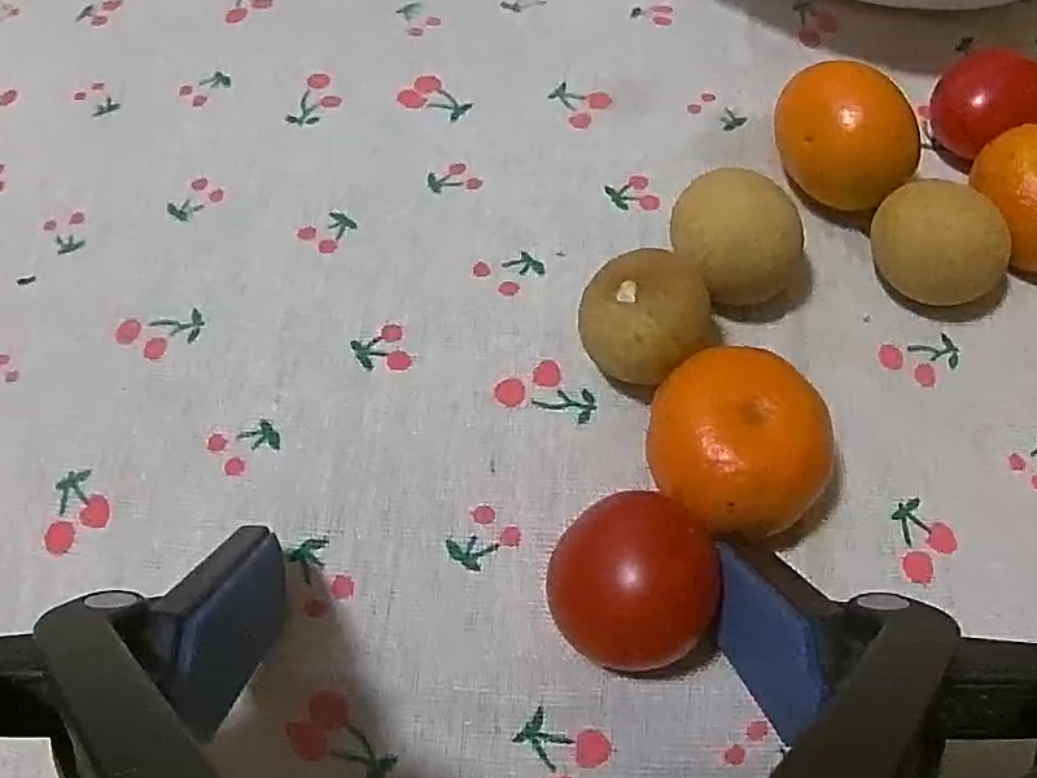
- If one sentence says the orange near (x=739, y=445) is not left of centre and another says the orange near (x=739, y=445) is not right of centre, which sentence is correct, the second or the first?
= the first
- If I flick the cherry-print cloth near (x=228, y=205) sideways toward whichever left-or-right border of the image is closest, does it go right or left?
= left
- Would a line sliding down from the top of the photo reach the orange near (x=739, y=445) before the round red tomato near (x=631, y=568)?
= yes
